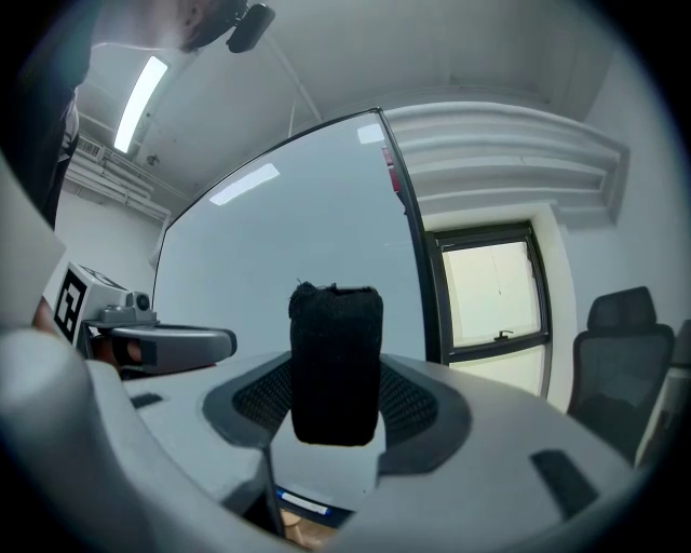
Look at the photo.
The point at (454, 213) is how far from the camera, in centimeters? Reply in plain English.
=> Seen from the camera, the point at (454, 213) lies at a depth of 95.8 cm.
Estimate how far the point at (348, 193) lies from the point at (380, 147) in the physical scene. Answer in centimeters. Reply in plain English.
=> distance from the point at (380, 147) to the point at (348, 193) is roughly 13.4 cm
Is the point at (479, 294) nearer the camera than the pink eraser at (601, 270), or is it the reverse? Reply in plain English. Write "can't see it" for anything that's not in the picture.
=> can't see it
At which pixel can you see a whiteboard, and how far away, in centimeters? Write "can't see it" for anything that's not in the picture.
=> (292, 238), 30.6 cm
